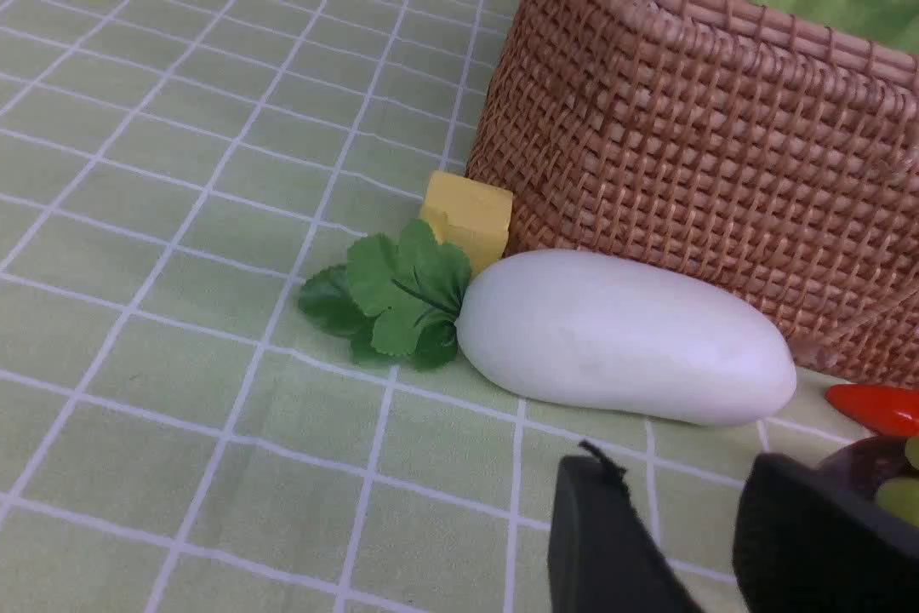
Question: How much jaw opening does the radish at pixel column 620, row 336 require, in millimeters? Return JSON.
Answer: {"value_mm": 51}

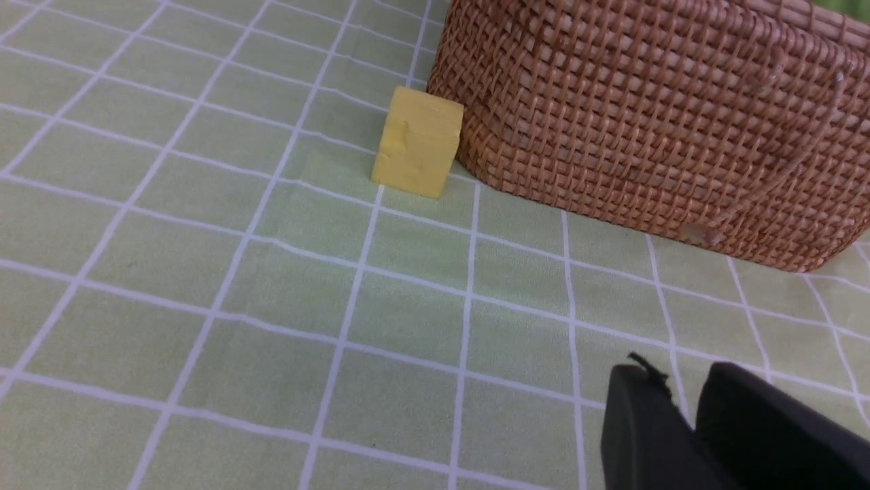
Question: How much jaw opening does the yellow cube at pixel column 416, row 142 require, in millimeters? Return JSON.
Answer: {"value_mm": 34}

